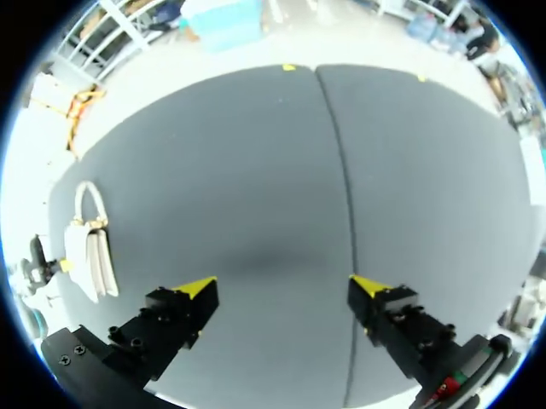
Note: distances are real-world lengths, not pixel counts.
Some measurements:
dist the spot at pixel (320, 161) to the spot at pixel (377, 108): 5.1 inches.
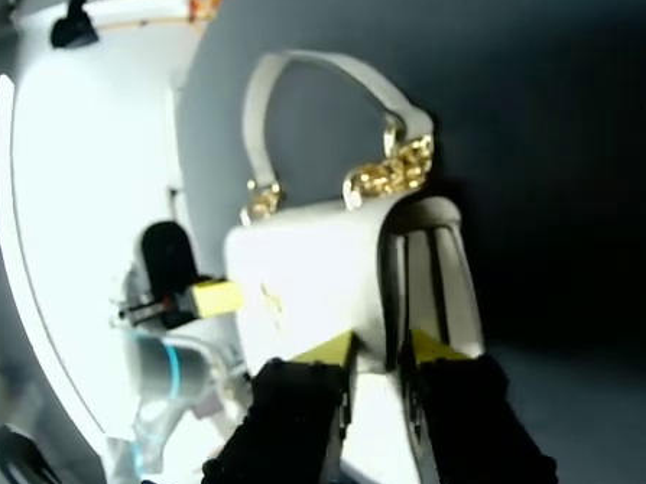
dist the spot at pixel (279, 152) to the spot at pixel (499, 111): 6.9 inches.
